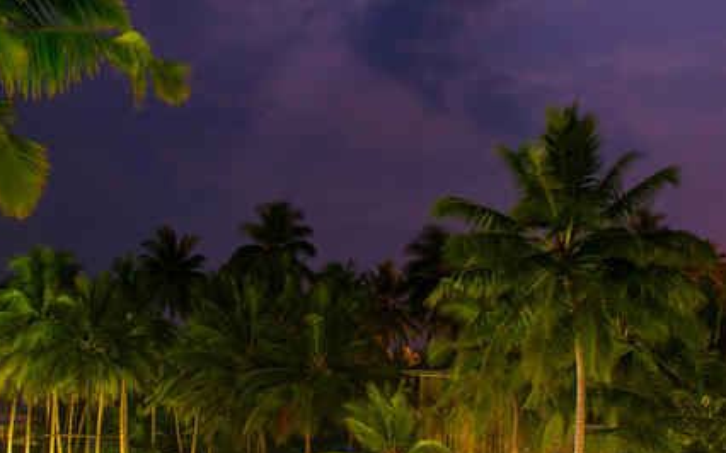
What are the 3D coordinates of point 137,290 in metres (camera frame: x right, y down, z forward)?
(-10.14, 2.90, 45.14)

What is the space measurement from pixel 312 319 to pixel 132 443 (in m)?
20.4

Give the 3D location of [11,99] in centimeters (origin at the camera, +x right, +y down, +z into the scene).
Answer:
(-335, -120, 967)

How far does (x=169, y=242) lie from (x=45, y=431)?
14.8 meters

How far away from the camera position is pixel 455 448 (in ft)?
110

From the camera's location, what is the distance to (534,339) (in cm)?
1860

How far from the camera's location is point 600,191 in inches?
731

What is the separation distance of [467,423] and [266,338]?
11.0 meters

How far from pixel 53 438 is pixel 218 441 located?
24.3 ft

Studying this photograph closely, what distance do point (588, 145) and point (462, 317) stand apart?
27.0 feet

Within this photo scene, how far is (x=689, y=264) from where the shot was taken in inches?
755

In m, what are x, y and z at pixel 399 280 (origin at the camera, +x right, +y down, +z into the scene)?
(1.98, 3.05, 56.52)

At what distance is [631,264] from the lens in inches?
717

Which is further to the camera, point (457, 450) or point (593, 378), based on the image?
point (457, 450)

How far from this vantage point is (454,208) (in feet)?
62.2

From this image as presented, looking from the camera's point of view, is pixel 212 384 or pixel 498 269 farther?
pixel 212 384

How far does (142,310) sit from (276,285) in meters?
8.07

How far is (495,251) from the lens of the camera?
18490 mm

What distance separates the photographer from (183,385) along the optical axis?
37.2 meters

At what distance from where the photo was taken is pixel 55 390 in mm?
38151
